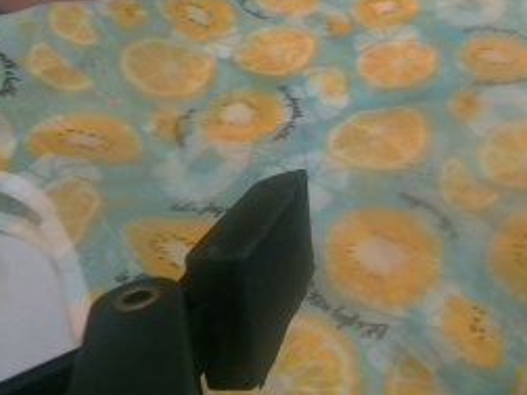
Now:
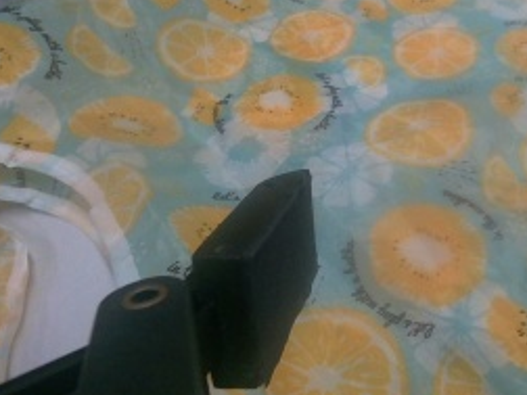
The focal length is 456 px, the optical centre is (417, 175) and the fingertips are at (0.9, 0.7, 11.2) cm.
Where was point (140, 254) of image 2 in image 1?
[88, 265]
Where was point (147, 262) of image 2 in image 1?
[95, 272]
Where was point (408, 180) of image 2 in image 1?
[365, 185]
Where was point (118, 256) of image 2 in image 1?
[66, 268]
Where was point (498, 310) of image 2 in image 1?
[452, 307]
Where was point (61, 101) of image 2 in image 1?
[17, 118]
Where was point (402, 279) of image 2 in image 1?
[356, 281]
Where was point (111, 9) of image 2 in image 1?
[71, 28]
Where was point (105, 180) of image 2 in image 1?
[58, 194]
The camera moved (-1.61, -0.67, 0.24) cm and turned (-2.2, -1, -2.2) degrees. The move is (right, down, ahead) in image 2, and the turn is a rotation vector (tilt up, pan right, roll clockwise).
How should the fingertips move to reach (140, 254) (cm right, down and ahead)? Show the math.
Match in image 1: (88, 265)
Lens distortion: small
Without the rotation = (88, 265) rotated by (2.2, 1, 2.2) degrees = (99, 234)
Disparity in x = 99 - 140 = -41 px
Pixels from centre = 99 - 417 = -318 px
Depth = (focal length * move right - pixels from centre * move ahead) / disparity = (456 * (-1.61) - (-318) * 0.24) / (-41) = (-734.16 - (-76.32)) / (-41) = -657.84 / (-41) = 16.0 cm
Right of the camera = (x - centre x) * depth / focal length = (140 - 417) * 16.0 / 456 = -9.7 cm
Down from the camera = (y - centre y) * depth / focal length = (254 - 175) * 16.0 / 456 = 2.8 cm
Offset = (right, down, depth) - fingertips = (-9.7, 2.8, 16.0) - (0.9, 0.7, 11.2) = (-10.6, 2.1, 4.8) cm
If I closed now, would that point be between the fingertips? no
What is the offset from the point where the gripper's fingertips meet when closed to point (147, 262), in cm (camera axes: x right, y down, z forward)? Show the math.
Match in image 1: (95, 272)
Lens distortion: small
Without the rotation = (95, 272) rotated by (2.2, 1, 2.2) degrees = (106, 241)
Disparity in x = 106 - 147 = -41 px
Pixels from centre = 106 - 417 = -311 px
Depth = (focal length * move right - pixels from centre * move ahead) / disparity = (456 * (-1.61) - (-311) * 0.24) / (-41) = (-734.16 - (-74.64)) / (-41) = -659.52 / (-41) = 16.1 cm
Right of the camera = (x - centre x) * depth / focal length = (147 - 417) * 16.1 / 456 = -9.5 cm
Down from the camera = (y - centre y) * depth / focal length = (262 - 175) * 16.1 / 456 = 3.1 cm
Offset = (right, down, depth) - fingertips = (-9.5, 3.1, 16.1) - (0.9, 0.7, 11.2) = (-10.4, 2.4, 4.9) cm
If I closed now, would that point be between the fingertips? no
